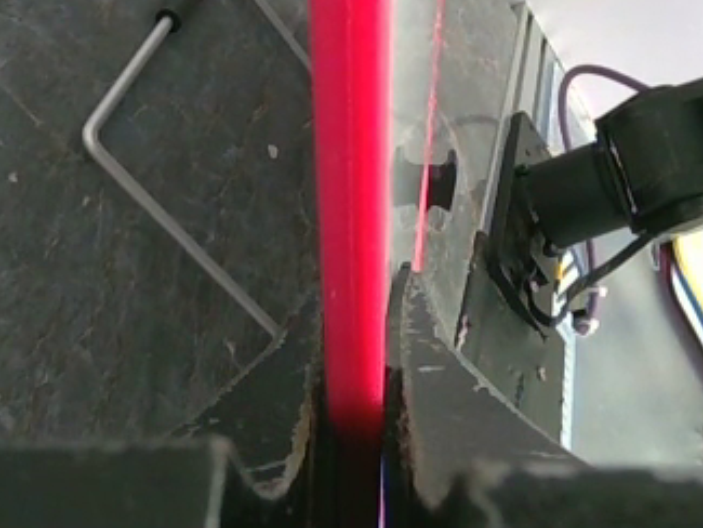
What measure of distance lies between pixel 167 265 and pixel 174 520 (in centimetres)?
26.2

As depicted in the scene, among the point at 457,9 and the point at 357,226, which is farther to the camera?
the point at 457,9

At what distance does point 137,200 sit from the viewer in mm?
287

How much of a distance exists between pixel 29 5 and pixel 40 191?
0.066 meters

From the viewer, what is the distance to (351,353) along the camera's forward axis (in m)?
0.088

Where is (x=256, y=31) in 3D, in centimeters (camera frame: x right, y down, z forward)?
(-4.3, -10.7, 38.2)

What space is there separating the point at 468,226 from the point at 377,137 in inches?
17.64

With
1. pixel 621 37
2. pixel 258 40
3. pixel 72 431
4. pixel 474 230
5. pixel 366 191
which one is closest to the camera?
pixel 366 191

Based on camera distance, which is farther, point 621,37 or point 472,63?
point 621,37

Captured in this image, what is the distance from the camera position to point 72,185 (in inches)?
10.44

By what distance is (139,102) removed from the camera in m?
0.302

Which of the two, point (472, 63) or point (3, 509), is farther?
point (472, 63)

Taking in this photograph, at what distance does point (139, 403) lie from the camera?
26.3 cm

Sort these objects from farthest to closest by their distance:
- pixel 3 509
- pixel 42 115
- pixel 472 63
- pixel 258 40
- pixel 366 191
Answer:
pixel 472 63
pixel 258 40
pixel 42 115
pixel 366 191
pixel 3 509

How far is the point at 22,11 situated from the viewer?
0.878 ft

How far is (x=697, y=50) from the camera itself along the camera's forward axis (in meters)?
0.820

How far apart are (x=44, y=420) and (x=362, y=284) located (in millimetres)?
178

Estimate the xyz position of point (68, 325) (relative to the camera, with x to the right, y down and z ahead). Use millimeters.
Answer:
(-82, 17, 249)

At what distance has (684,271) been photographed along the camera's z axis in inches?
36.57

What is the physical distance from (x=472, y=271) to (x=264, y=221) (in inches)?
7.44

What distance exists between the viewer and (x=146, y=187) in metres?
0.292

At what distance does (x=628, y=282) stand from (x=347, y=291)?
29.19 inches

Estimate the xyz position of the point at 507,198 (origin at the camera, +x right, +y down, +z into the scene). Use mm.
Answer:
(105, -45, 568)
